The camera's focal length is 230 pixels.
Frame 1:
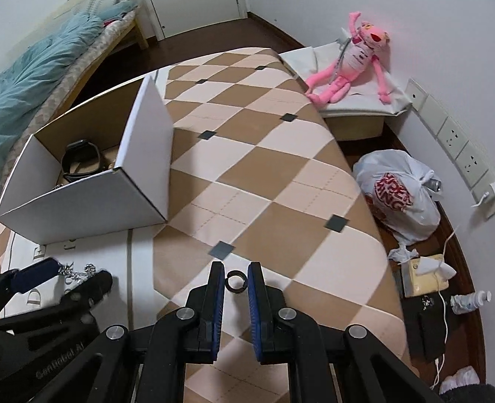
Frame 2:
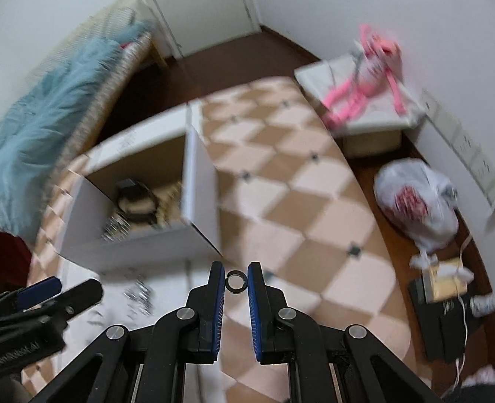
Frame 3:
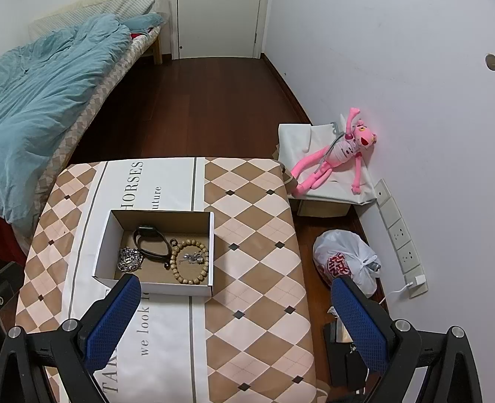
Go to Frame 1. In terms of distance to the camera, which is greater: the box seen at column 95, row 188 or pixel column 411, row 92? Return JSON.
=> {"result": "pixel column 411, row 92"}
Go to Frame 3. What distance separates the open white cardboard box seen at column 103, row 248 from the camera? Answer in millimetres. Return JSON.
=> {"result_mm": 301}
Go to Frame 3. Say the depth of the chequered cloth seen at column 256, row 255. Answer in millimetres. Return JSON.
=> {"result_mm": 393}
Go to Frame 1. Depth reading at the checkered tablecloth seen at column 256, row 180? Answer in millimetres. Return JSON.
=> {"result_mm": 182}
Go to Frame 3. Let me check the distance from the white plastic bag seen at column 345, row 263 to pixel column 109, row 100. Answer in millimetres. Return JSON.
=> {"result_mm": 1902}
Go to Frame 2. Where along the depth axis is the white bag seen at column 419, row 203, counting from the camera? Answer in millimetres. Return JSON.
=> {"result_mm": 442}
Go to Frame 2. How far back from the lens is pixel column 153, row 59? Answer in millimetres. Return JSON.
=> {"result_mm": 1877}
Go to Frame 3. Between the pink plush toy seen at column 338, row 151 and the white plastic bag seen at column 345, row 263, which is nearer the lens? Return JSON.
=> {"result": "white plastic bag"}
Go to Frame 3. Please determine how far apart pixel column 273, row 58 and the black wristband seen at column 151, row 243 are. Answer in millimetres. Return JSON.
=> {"result_mm": 2068}
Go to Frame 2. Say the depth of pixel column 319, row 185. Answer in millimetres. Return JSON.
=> {"result_mm": 236}
